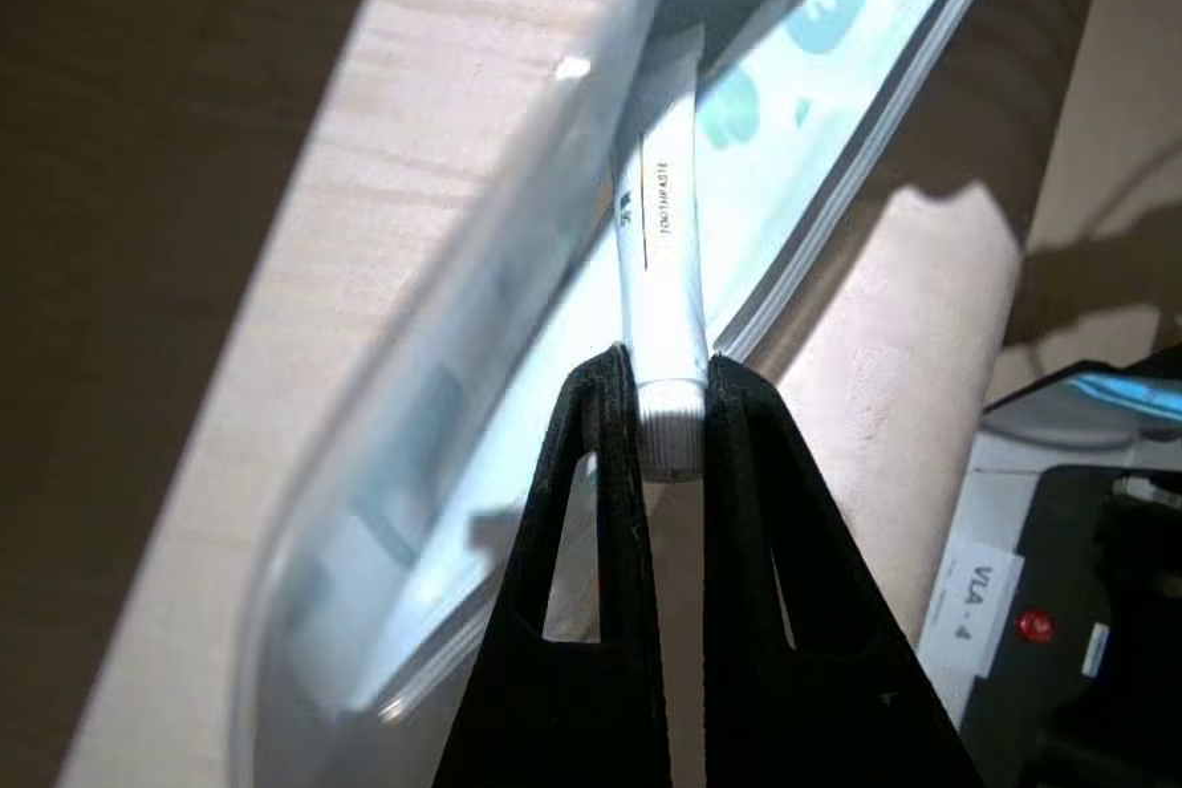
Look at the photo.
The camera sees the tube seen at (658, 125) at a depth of 5.0 in.
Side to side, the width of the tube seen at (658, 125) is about 0.5 in.
